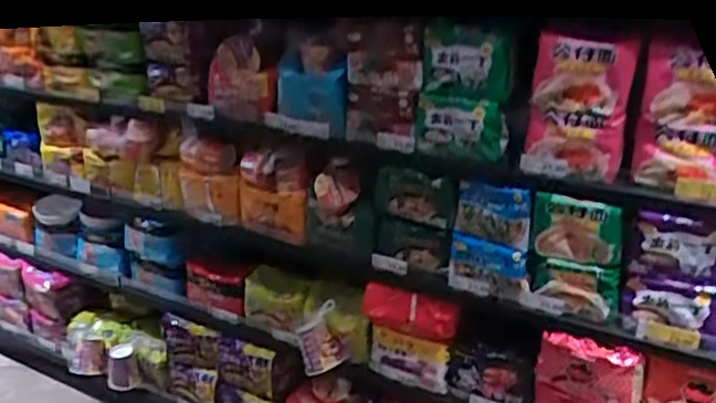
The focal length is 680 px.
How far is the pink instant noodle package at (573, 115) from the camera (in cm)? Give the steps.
Opposite edges: (591, 33), (568, 177)
True span: about 26.6 cm
Span in pixels = sqrt((591 - 568)^2 + (177 - 33)^2) = 146 px
Depth = focal length * true span / span in pixels = 680 * 26.6 / 146 = 123.9 cm
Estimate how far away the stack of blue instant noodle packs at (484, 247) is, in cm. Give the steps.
Opposite edges: (490, 183), (490, 295)
True span: about 22.9 cm
Span in pixels = 295 - 183 = 112 px
Depth = focal length * true span / span in pixels = 680 * 22.9 / 112 = 139.0 cm
